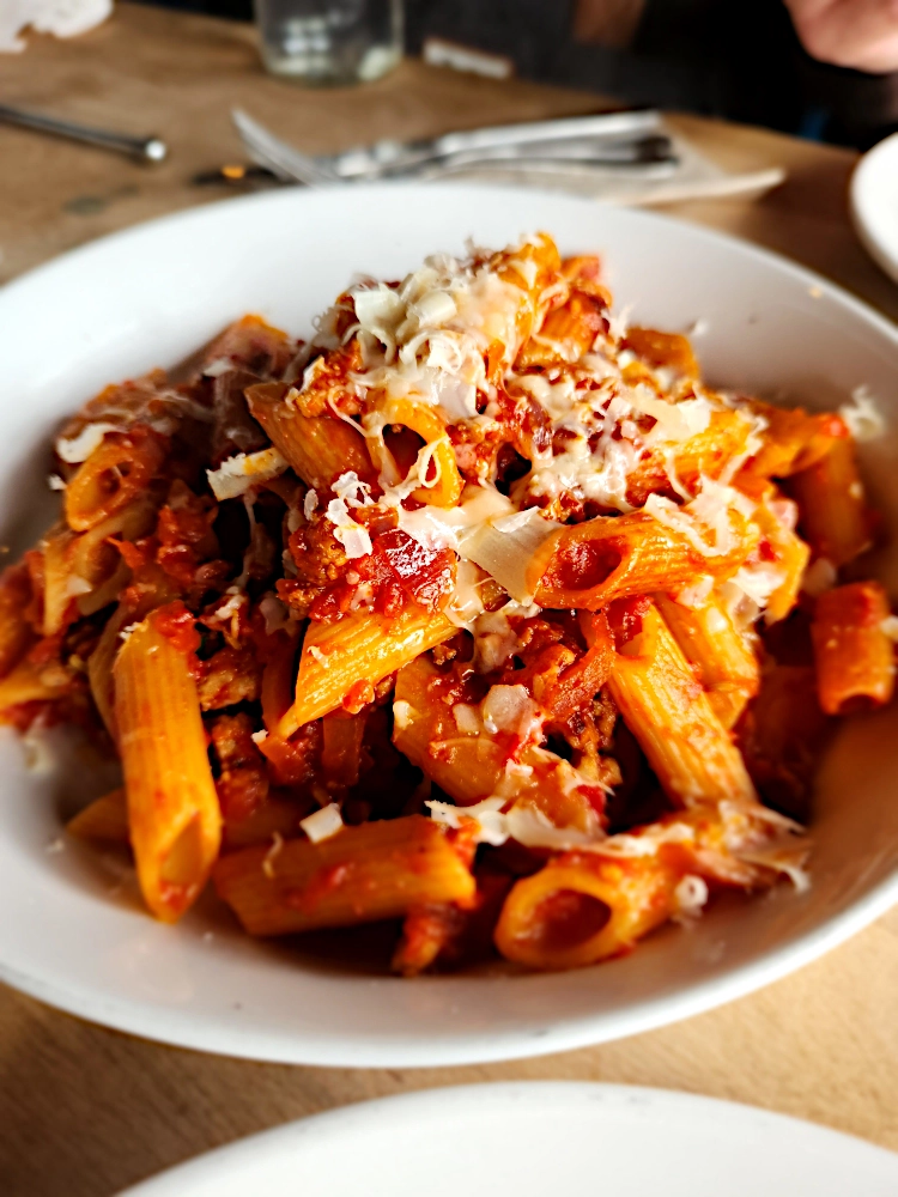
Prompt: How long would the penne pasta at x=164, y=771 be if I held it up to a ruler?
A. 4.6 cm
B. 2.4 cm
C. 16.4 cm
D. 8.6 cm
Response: A.

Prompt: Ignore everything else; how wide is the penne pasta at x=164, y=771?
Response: 1.3 cm

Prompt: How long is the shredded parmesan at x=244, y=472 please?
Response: 1.2 cm

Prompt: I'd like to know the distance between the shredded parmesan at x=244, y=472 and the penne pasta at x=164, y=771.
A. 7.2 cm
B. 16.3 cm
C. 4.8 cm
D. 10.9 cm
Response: C.

